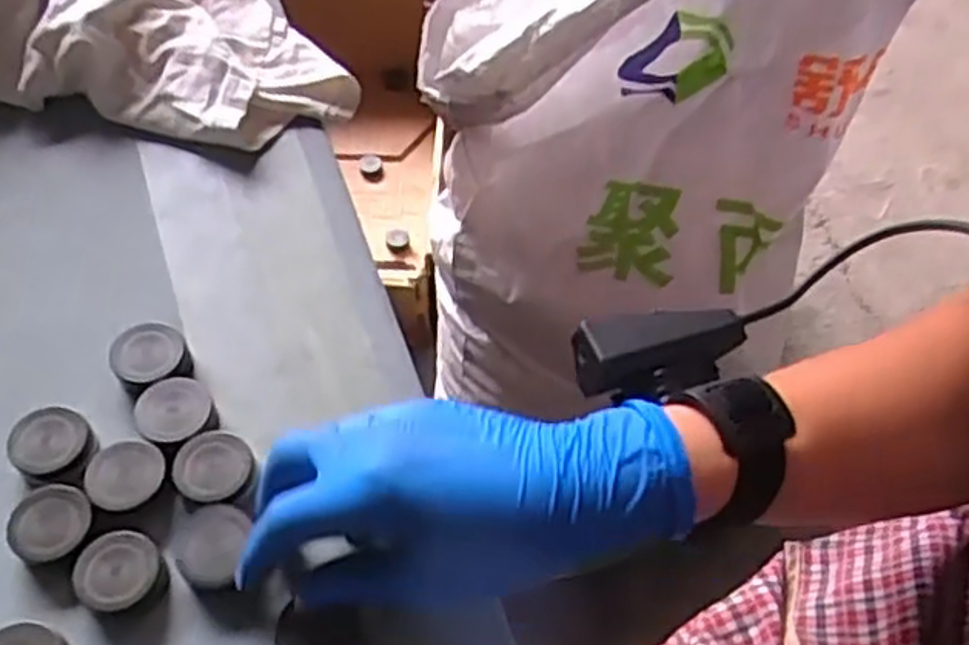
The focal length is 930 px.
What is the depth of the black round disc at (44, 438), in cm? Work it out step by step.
Edge pixels: (6, 443), (92, 443)
True size ~ 3.8 cm
Size in the image = 92 - 6 = 86 px
Distance = focal length * true size / size in the image = 930 * 3.8 / 86 = 41.1 cm
